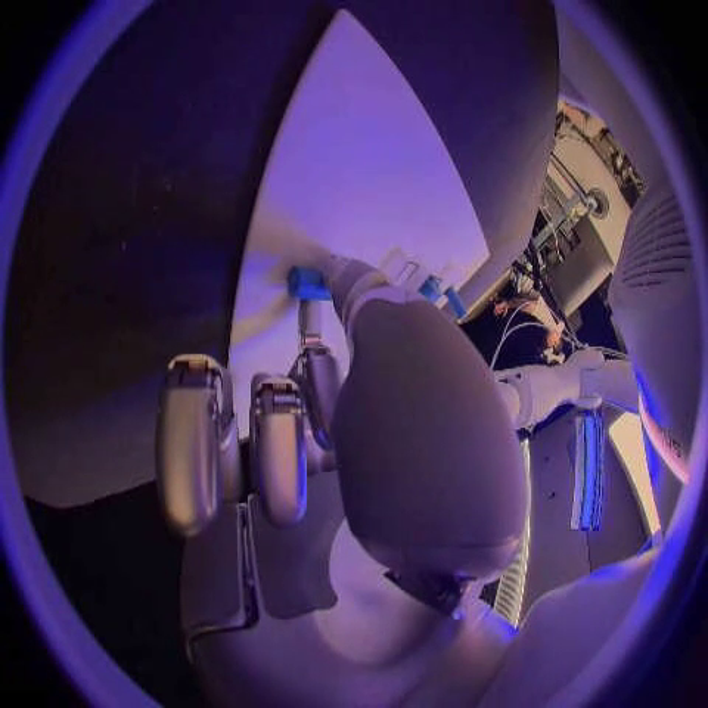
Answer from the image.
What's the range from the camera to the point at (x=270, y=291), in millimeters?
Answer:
108
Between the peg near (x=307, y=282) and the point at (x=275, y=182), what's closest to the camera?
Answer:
point at (x=275, y=182)
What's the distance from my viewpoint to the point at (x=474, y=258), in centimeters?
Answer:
26.2
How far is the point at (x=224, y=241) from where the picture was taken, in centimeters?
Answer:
7.3
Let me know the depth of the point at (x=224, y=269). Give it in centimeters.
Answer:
8.3
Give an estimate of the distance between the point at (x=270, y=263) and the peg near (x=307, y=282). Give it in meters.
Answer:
0.021
